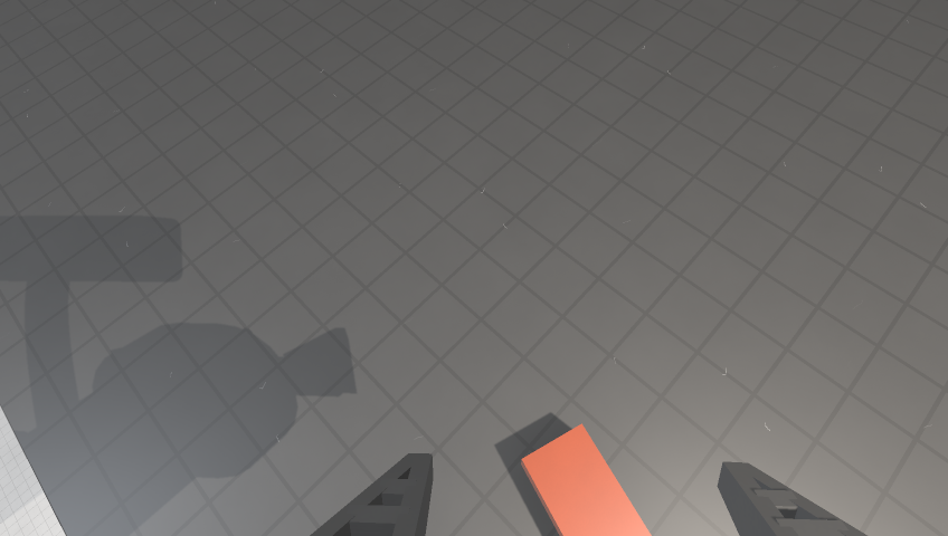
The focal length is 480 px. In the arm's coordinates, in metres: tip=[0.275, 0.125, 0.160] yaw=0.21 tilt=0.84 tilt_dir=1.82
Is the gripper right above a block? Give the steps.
Block: pixel (580, 488)
Where the gripper would land if lowered straight down: (532, 501)
Gap right in the image ≈ 0.027 m
Gap up in the image ≈ 0.008 m
Image right, in the arm's axes = (cos(yaw), sin(yaw)) = (cos(0.21), sin(0.21)) = (0.978, 0.208)
Image up, in the arm's axes = (-sin(yaw), cos(yaw)) = (-0.208, 0.978)
Move = gap right × image right + gap up × image up = 0.027 × (0.978, 0.208) + 0.008 × (-0.208, 0.978) = (0.025, 0.013) m
Target = tip + move = (0.275, 0.125) + (0.025, 0.013) = (0.300, 0.138) m
Distance to move = √(0.025² + 0.013²) = 0.028 m
Lined up (within 0.02 m)? 0.028 ≥ 0.02, so no
